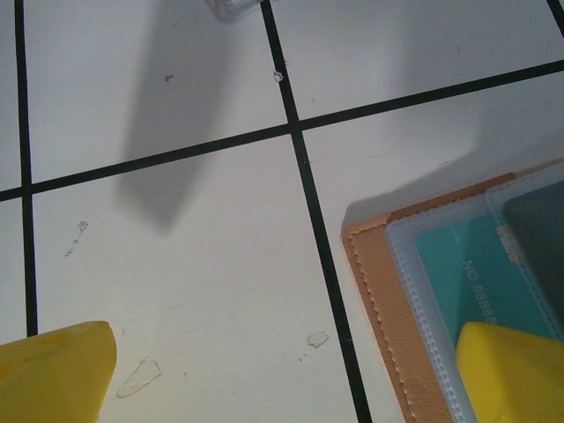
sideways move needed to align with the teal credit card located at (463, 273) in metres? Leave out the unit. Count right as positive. +0.052
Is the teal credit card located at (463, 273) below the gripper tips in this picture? no
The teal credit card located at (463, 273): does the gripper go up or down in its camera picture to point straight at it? up
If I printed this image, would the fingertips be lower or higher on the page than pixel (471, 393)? higher
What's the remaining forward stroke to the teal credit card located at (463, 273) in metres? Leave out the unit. 0.014
